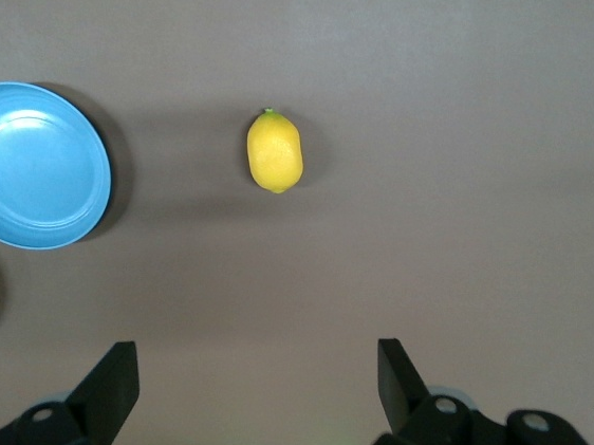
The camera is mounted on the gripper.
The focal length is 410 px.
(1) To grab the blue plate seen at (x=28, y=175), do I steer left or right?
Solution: Left.
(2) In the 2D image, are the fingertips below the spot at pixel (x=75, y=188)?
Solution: Yes.
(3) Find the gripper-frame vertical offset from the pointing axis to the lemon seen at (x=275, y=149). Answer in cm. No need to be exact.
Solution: Up 8cm.
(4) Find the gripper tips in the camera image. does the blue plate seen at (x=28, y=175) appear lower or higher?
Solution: Higher.
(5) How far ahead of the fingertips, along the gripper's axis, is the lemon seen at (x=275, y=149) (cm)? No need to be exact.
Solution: Around 27cm.
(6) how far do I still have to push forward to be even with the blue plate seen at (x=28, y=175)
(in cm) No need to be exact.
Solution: Around 33cm.
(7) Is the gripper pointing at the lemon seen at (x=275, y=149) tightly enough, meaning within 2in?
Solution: No.
